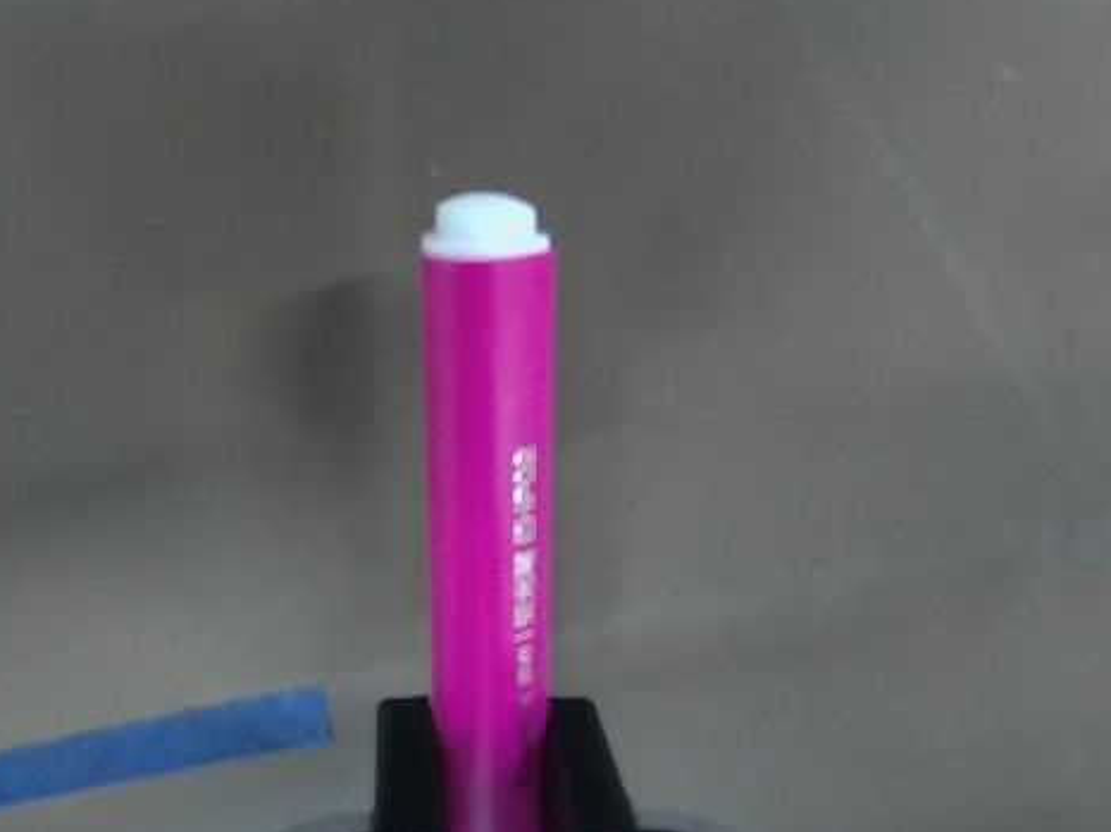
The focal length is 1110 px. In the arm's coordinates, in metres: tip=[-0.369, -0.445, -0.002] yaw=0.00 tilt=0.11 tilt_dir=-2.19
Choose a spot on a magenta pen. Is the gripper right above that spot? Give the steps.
Magenta pen: pixel (489, 511)
Where the gripper would land: (485, 767)
Error right in the image ≈ 0.000 m
Error up in the image ≈ 0.045 m
Image right, in the arm's axes = (cos(yaw), sin(yaw)) = (cos(0.00), sin(0.00)) = (1.000, 0.000)
Image up, in the arm's axes = (-sin(yaw), cos(yaw)) = (0.000, 1.000)
Move = error right × image right + error up × image up = 0.000 × (1.000, 0.000) + 0.045 × (0.000, 1.000) = (0.000, 0.045) m
Target = tip + move = (-0.369, -0.445) + (0.000, 0.045) = (-0.369, -0.400) m
Distance to move = √(0.000² + 0.045²) = 0.045 m
Lined up (within 0.02 m)? 0.045 ≥ 0.02, so no
